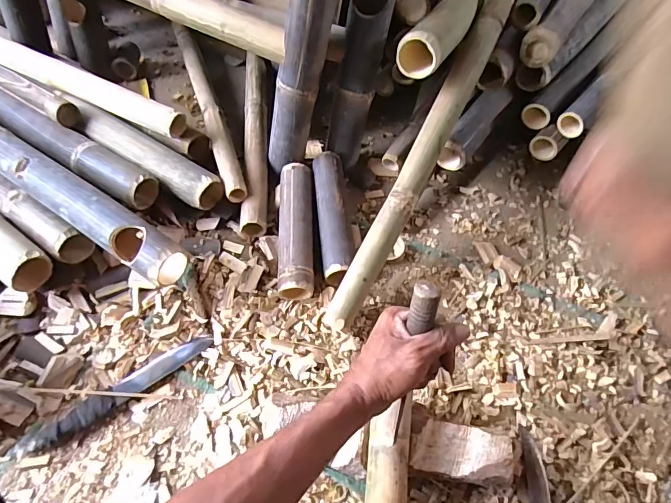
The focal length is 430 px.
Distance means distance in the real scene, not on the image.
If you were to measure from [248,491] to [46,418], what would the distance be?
1.493 feet

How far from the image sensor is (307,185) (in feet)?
2.594

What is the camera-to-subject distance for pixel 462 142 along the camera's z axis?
758 millimetres

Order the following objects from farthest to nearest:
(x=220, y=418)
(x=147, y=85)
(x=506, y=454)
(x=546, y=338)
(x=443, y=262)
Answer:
(x=147, y=85), (x=443, y=262), (x=546, y=338), (x=220, y=418), (x=506, y=454)

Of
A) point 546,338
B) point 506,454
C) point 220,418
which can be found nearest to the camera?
point 506,454

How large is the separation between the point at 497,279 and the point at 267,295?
15.66 inches

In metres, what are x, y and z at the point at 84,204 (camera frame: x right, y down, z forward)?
(-0.374, -0.070, 0.637)

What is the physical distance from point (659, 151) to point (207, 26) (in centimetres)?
72.0

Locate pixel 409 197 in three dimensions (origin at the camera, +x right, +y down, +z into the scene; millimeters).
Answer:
(119, -86, 684)

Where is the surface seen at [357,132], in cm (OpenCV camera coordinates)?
(4.2, -23.0, 82.3)

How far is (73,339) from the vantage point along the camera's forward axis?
2.183 feet

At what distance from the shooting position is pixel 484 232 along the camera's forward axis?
81.1 cm

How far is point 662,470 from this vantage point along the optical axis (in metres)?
0.604

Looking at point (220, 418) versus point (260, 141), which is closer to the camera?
point (220, 418)

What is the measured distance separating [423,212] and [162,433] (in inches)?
22.81

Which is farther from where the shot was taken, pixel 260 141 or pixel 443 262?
pixel 260 141

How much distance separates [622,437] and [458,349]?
0.256 metres

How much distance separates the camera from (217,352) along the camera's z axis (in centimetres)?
66.1

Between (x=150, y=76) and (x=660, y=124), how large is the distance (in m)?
1.054

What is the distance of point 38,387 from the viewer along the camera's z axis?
24.21 inches

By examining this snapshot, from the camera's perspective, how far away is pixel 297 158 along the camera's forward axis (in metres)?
0.809

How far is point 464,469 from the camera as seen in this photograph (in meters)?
0.550

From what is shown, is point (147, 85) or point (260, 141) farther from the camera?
point (147, 85)
